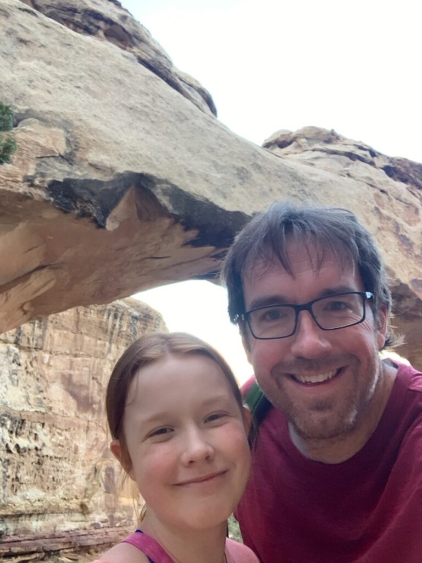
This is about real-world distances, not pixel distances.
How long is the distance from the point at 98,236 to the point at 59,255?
0.24 meters

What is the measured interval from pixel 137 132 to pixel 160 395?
1704 mm

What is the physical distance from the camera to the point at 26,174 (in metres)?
2.04

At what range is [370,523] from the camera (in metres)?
1.42

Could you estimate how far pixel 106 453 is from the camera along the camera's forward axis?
34.3ft

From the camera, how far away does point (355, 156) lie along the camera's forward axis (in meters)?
4.48

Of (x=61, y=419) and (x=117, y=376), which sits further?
(x=61, y=419)

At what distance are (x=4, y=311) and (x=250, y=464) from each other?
1756mm

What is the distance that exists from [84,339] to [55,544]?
13.1ft

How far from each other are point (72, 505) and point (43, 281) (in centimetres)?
802

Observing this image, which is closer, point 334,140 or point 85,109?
point 85,109

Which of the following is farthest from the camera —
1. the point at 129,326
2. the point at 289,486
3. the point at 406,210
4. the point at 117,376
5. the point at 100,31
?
the point at 129,326

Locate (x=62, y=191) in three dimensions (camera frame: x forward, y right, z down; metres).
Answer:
(2.11, -0.61, -0.37)

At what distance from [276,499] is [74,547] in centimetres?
864

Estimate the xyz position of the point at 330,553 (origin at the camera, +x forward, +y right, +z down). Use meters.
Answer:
(1.48, 0.35, 0.79)

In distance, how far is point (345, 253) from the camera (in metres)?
1.64

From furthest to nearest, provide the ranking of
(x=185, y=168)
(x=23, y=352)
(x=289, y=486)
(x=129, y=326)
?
(x=129, y=326), (x=23, y=352), (x=185, y=168), (x=289, y=486)

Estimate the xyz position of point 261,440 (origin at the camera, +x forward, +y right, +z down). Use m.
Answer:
(1.75, 0.17, 0.55)

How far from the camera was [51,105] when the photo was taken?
2258 millimetres

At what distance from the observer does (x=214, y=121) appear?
3139 millimetres

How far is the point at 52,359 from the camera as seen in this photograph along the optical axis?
10188 mm

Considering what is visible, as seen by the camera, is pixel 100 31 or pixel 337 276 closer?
pixel 337 276

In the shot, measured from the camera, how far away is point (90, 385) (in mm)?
10719
